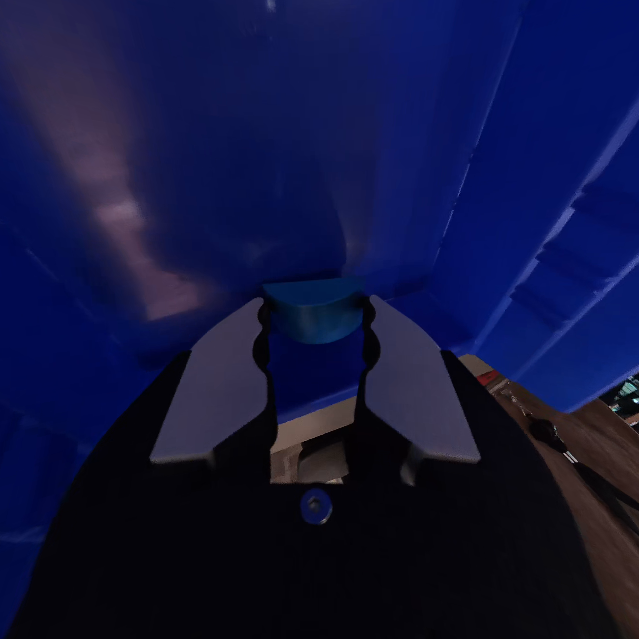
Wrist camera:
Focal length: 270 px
- Estimate the distance from the camera to the spot at (318, 278). In millimeters, please.
- 147 mm
- Estimate the distance from the camera to the blue bin located at (242, 138). In millimeters, please.
- 91 mm
- Estimate the distance from the camera to the teal half-round block located at (313, 313). In millimeters, please.
- 122 mm
- Estimate the distance from the camera to the spot at (522, 385). In millimeters, please.
- 146 mm
- Estimate the distance from the camera to the spot at (374, 13). In millimeters, please.
- 81 mm
- Estimate the distance from the camera to the spot at (557, 412). In millimeters, please.
- 548 mm
